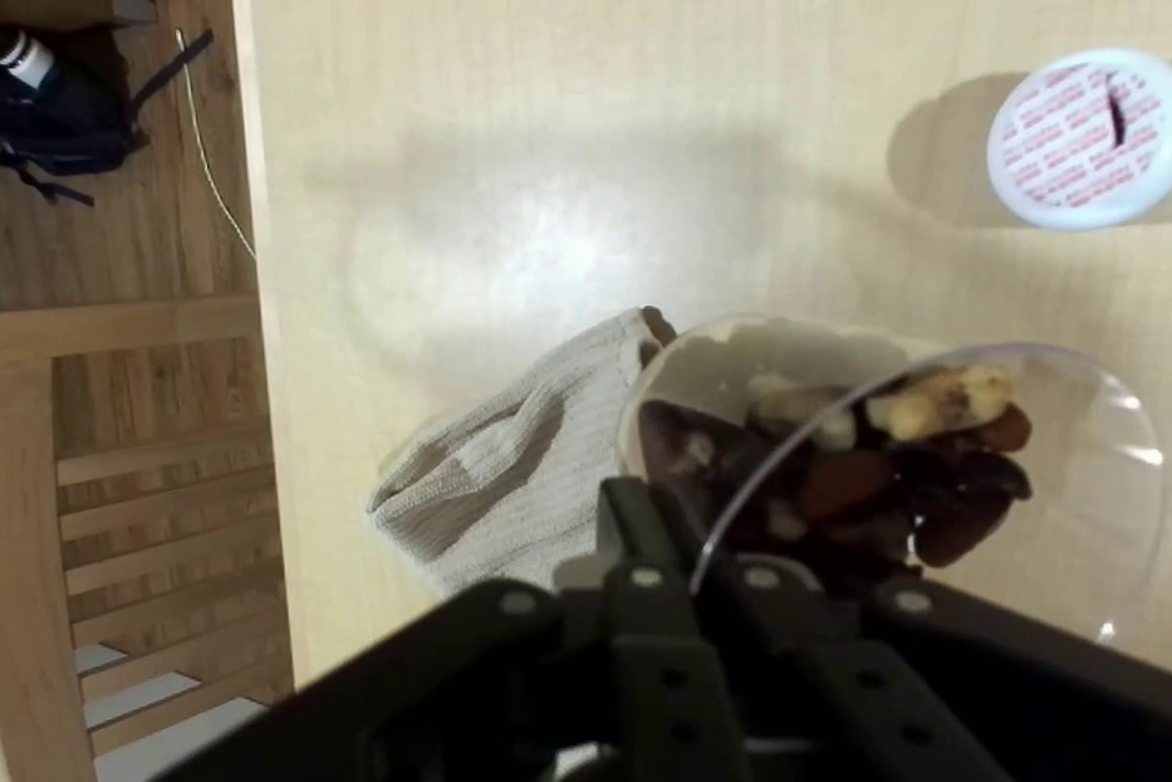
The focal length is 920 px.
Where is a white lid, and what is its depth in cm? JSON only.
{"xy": [1079, 180], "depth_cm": 25.0}
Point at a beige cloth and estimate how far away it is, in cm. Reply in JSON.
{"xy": [481, 504], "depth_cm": 47.5}
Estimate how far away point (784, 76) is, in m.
0.371
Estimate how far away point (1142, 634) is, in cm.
33.6
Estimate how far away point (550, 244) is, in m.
0.451
